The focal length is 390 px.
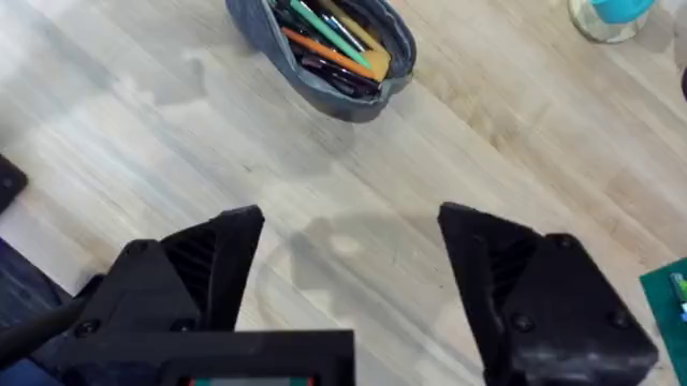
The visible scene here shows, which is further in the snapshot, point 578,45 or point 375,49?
point 578,45

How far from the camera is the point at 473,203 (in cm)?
47.0

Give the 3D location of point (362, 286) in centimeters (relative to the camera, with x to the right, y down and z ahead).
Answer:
(1.6, 11.7, 46.1)

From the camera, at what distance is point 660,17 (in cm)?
48.7

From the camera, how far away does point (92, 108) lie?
1.486ft

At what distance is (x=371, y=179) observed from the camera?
46.5cm

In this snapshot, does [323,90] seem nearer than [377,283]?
Yes

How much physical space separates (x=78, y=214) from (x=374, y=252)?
1.125 feet

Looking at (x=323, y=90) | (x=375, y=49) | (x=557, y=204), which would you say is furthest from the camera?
(x=557, y=204)

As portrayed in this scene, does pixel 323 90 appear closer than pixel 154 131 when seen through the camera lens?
Yes

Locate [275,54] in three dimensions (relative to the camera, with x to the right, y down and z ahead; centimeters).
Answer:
(-7.4, -13.6, 39.9)

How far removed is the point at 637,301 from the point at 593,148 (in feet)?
0.637

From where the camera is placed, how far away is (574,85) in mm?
480

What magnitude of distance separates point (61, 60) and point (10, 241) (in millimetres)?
216

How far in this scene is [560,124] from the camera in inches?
18.80

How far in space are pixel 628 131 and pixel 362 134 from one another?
32.8 centimetres

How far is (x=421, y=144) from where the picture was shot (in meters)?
0.469

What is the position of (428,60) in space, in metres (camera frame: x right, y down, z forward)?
(0.097, -0.153, 0.472)

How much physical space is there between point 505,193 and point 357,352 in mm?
257

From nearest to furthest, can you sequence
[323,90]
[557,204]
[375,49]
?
1. [323,90]
2. [375,49]
3. [557,204]

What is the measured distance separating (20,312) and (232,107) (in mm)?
1265

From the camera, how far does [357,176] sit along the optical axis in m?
0.465

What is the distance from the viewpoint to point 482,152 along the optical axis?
472 millimetres
